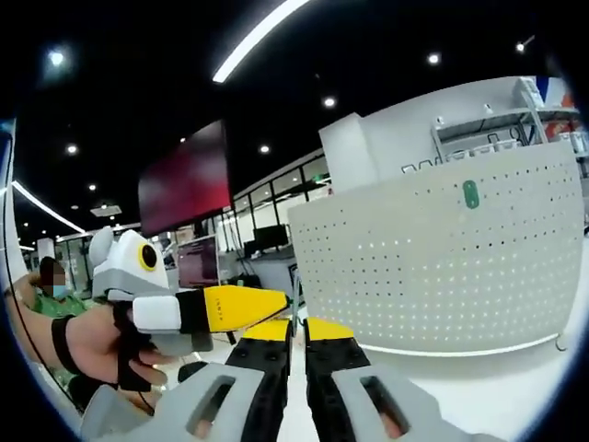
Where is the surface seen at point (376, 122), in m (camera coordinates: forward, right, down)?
(2.454, 1.200, -1.600)

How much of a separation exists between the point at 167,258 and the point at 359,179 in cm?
423.6

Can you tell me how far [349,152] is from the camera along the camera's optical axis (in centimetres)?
260.6

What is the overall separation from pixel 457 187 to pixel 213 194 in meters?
0.662

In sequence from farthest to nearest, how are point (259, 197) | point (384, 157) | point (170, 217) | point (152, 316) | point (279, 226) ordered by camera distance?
point (259, 197) → point (279, 226) → point (384, 157) → point (170, 217) → point (152, 316)

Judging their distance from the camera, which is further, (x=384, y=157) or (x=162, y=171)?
(x=384, y=157)

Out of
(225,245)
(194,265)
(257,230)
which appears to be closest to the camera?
(194,265)

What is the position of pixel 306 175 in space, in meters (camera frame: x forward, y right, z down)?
(4.144, 0.206, -1.143)

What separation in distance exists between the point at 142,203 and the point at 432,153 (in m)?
2.977

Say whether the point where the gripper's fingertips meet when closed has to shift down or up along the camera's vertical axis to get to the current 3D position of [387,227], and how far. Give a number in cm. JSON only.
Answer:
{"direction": "up", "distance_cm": 5.5}

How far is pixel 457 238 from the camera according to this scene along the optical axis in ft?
0.782

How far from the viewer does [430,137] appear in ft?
6.414

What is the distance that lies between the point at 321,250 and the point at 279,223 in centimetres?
444.9

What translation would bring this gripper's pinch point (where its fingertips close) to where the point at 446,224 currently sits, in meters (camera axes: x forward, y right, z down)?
(0.123, 0.234, -0.061)

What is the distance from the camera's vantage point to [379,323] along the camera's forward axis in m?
0.359

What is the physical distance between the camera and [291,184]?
448.0 centimetres

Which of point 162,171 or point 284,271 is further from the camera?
point 284,271

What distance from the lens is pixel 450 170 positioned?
23.2 centimetres

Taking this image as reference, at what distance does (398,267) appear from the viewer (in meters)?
0.323

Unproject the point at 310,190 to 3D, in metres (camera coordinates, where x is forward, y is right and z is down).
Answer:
(4.107, 0.280, -0.804)

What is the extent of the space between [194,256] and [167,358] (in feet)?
2.482

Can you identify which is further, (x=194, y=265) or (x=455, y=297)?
(x=194, y=265)

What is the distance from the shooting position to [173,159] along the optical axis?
2.189 ft

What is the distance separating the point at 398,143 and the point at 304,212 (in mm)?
2580

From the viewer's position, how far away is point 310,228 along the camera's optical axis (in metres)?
0.462

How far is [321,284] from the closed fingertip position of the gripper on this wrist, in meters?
0.347

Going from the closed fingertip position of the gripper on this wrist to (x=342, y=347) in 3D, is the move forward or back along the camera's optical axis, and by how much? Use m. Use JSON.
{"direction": "back", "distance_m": 0.056}
